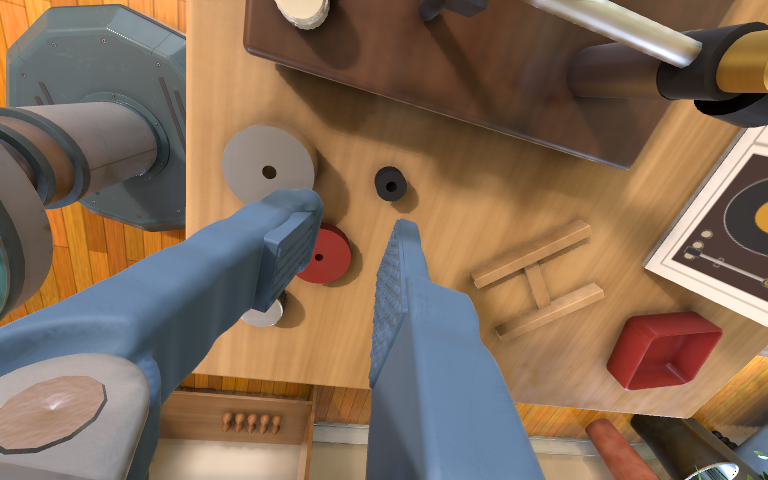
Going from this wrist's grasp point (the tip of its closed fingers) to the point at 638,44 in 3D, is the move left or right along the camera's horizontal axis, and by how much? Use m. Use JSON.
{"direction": "right", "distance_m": 0.078}

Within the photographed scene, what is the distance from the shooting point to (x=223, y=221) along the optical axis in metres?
0.088

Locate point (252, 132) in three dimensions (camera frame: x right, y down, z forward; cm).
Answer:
(-7.0, -5.8, 16.2)

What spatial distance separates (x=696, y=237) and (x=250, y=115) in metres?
0.334

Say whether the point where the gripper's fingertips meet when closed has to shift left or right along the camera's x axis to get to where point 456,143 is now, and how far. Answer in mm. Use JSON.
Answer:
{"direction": "right", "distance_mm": 47}

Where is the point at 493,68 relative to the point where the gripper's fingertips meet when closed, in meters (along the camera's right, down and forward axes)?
(0.052, -0.086, 0.002)

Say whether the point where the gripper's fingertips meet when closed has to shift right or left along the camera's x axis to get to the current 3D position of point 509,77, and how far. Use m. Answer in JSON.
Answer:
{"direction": "right", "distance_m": 0.061}

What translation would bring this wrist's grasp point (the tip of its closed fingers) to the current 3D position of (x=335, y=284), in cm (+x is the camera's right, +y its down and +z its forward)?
(-3.9, 3.2, 9.6)

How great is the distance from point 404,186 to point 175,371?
0.155m

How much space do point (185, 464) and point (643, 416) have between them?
2447 mm

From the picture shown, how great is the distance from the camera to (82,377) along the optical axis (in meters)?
0.043

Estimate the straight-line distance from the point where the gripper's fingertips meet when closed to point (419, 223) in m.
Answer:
0.085

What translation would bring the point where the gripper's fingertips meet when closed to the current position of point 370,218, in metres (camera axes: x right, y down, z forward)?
(-0.010, -0.018, 0.073)

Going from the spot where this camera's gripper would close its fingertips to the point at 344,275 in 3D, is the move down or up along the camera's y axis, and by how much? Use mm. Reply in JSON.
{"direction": "down", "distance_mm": 25}

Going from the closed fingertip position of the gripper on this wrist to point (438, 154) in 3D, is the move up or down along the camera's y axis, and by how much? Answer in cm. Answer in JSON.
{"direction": "up", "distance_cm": 6.0}

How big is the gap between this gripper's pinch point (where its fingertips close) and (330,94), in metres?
0.101

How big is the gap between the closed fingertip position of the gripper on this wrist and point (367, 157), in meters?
0.079

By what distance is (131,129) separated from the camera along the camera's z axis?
63.2 centimetres

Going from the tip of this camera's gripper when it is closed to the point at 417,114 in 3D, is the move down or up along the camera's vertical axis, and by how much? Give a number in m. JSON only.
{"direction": "up", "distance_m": 0.082}

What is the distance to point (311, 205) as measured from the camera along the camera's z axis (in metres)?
0.118
